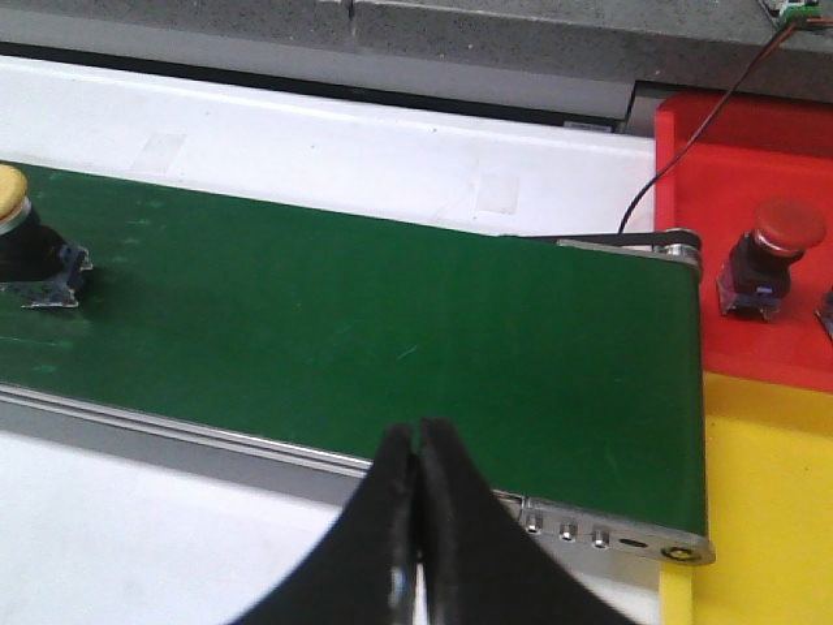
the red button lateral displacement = 8.1 inches to the right
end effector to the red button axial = 10.0 inches
